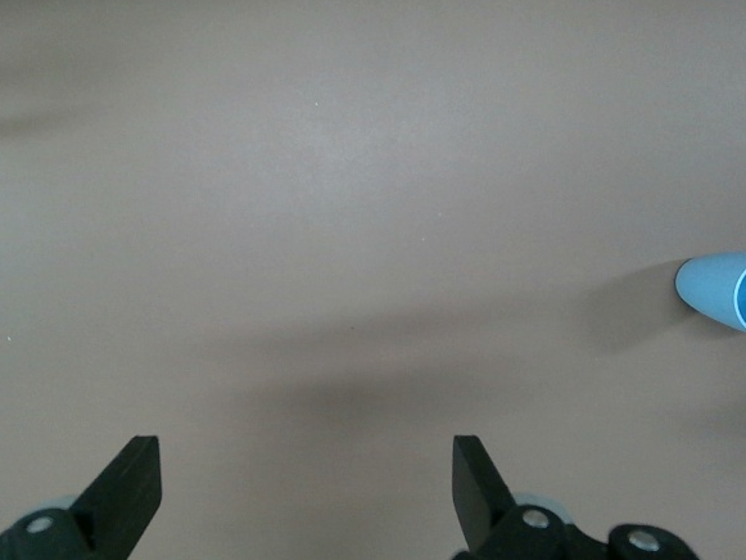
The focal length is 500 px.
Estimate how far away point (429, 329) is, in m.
0.546
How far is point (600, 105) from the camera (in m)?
0.512
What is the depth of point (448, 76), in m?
0.516
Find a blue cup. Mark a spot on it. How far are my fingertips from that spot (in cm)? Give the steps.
Where the fingertips would meet: at (307, 446), depth ~ 16.4 cm
Blue cup: at (710, 281), depth ~ 46.7 cm
Ahead = object depth - fingertip depth = 46.7 - 16.4 = 30.3 cm
Right of the fingertips ~ 36.2 cm
Down from the fingertips ~ -4.0 cm
Distance = sqrt(ahead**2 + right**2 + down**2) = sqrt(30.3**2 + 36.2**2 + (-4.0)**2) = 47.4 cm
